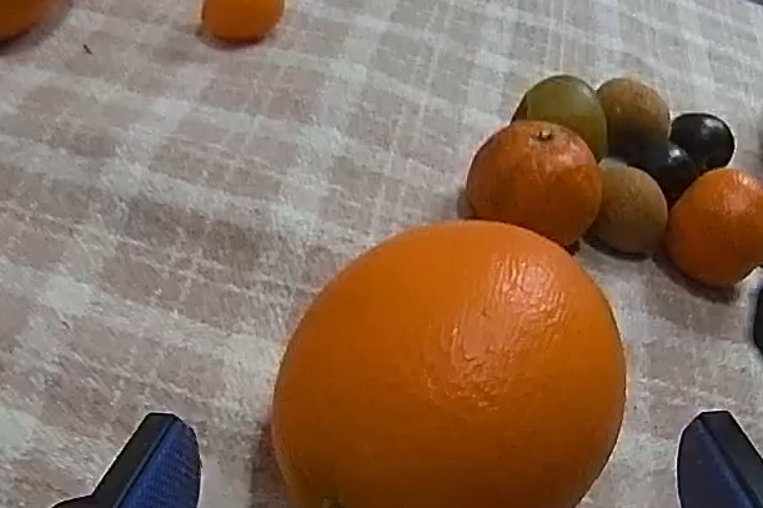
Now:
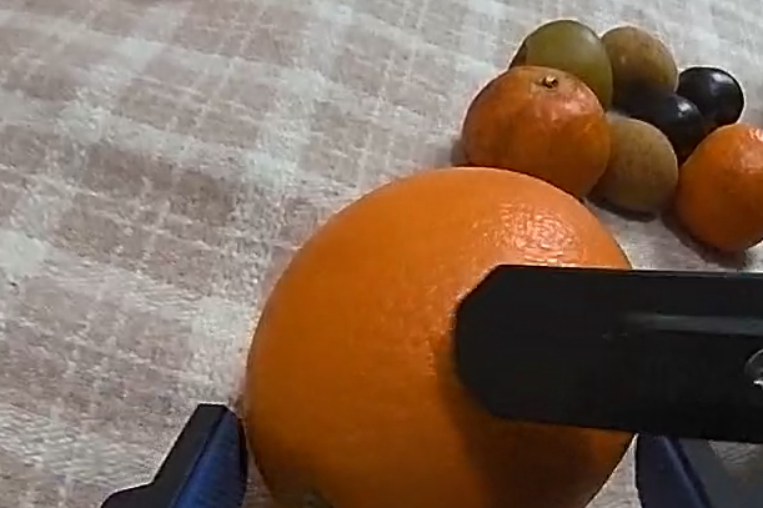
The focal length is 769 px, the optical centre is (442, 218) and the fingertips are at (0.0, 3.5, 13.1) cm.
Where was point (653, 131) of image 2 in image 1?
[644, 177]
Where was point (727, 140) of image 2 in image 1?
[713, 184]
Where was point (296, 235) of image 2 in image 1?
[316, 278]
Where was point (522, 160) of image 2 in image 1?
[519, 207]
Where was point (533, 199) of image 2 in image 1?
[520, 248]
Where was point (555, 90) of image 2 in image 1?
[550, 143]
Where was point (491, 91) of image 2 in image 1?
[492, 145]
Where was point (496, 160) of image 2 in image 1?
[496, 209]
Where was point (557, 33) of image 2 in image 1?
[555, 87]
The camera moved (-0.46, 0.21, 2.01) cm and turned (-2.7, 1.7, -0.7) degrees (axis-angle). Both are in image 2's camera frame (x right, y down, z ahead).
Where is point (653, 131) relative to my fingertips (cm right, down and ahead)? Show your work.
Match in image 1: (644, 177)
Lens distortion: small
Without the rotation = (644, 177) rotated by (2.7, -1.7, 0.7) degrees = (621, 143)
Disparity in x = 621 - 653 = -32 px
Pixels from centre = 621 - 442 = 179 px
Depth = (focal length · move right - pixels from centre · move ahead) / disparity = (769 · (-0.46) - 179 · 2.01) / (-32) = (-353.74 - 359.79) / (-32) = -713.53 / (-32) = 22.3 cm
Right of the camera ≈ 6.3 cm
Down from the camera ≈ -2.6 cm
From the fingertips = (right, down, depth) - fingertips = (6.3, -2.6, 22.3) - (0.0, 3.5, 13.1) = (6.3, -6.1, 9.2) cm
Is that point where the fingertips would close? no
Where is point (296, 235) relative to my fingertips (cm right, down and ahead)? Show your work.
Match in image 1: (316, 278)
Lens distortion: small
Without the rotation = (316, 278) rotated by (2.7, -1.7, 0.7) degrees = (292, 240)
Disparity in y = 240 - 235 = 5 px, too small to triangulate
Depth by eye ≈ 17.2 cm
Right of the camera = (x - centre x) · depth / focal length = (296 - 442) · 17.2 / 769 = -3.3 cm
Down from the camera = (y - centre y) · depth / focal length = (235 - 218) · 17.2 / 769 = 0.4 cm
From the fingertips = (right, down, depth) - fingertips = (-3.3, 0.4, 17.2) - (0.0, 3.5, 13.1) = (-3.3, -3.1, 4.1) cm
Is that point where the fingertips would close? no
